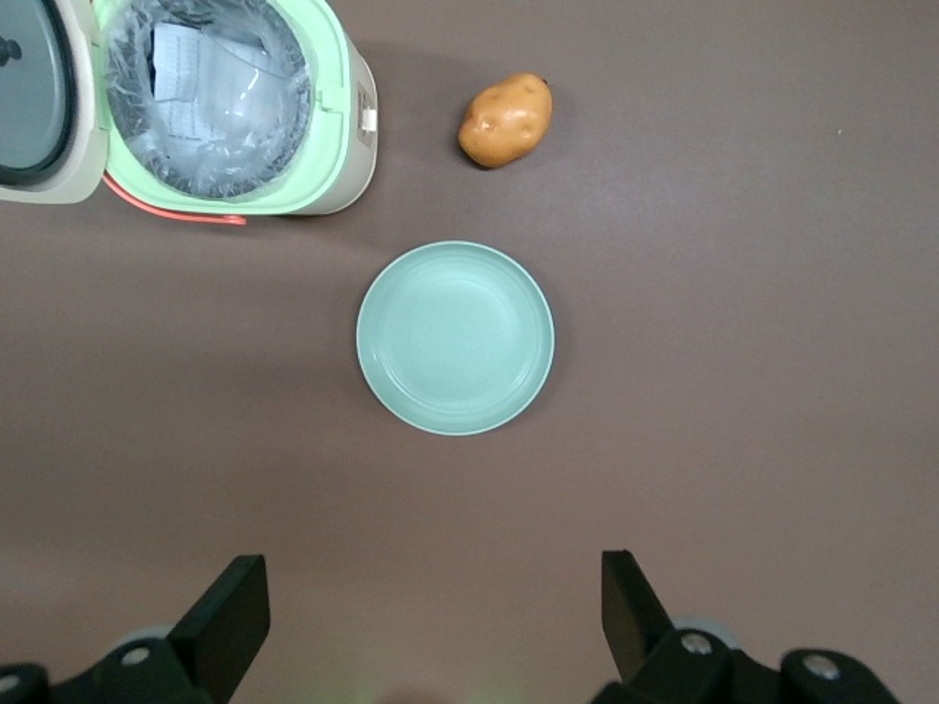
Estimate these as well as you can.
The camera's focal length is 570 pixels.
how far forward must the claw go to be level with the brown potato
369mm
left/right + up/down from the gripper axis to the lid at (x=53, y=153)
Left: 267mm and up: 156mm
to point at the brown potato how must the gripper move in left right and up down
Right: 35mm and up: 214mm
Need the vertical delta between the gripper's pointing axis and the pale-green plate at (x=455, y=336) in tool coordinates.
Up: 15mm
